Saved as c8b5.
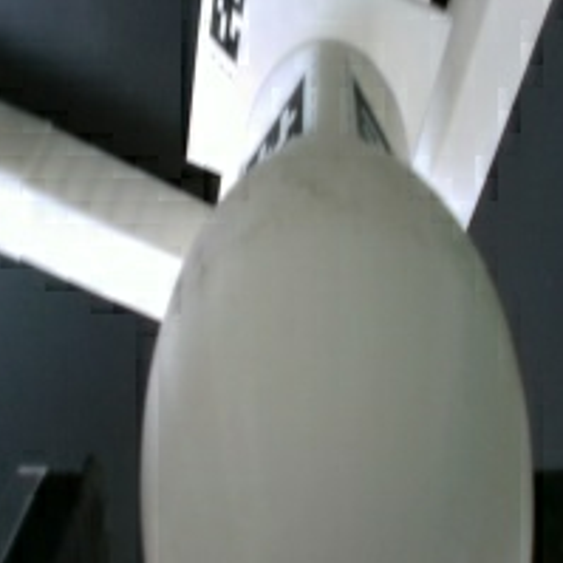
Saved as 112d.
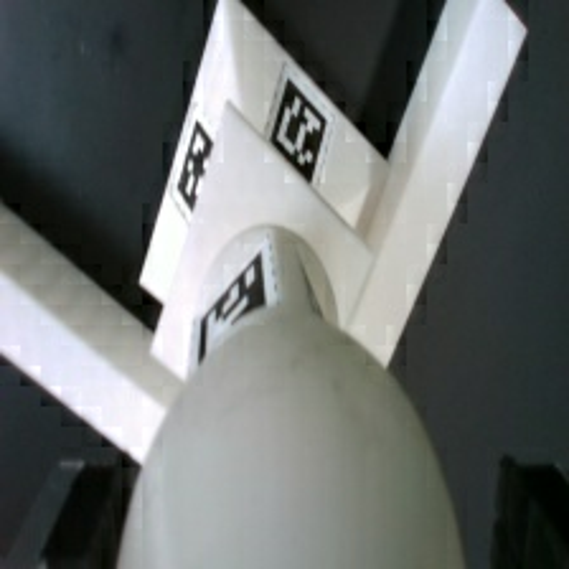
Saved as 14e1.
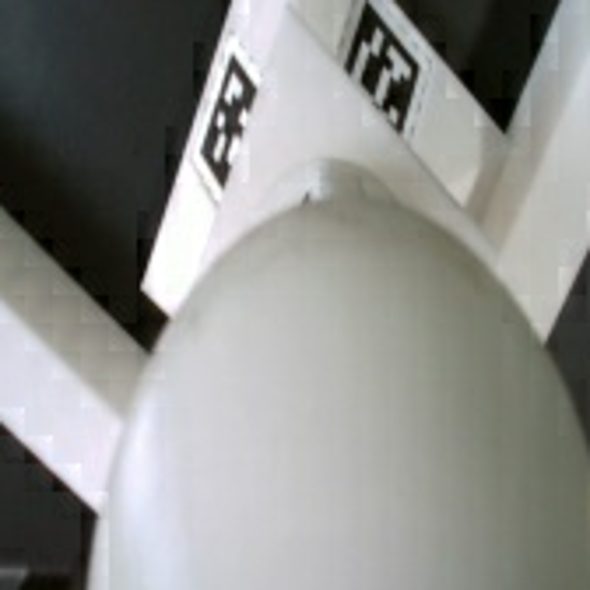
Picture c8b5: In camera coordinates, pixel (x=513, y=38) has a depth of 15.6cm.
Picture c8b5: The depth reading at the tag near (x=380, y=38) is 13.8cm.
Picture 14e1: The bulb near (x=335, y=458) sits 5.4cm from the camera.
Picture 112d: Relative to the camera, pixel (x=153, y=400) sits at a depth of 17.8cm.
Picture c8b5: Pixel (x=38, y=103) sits 19.3cm from the camera.
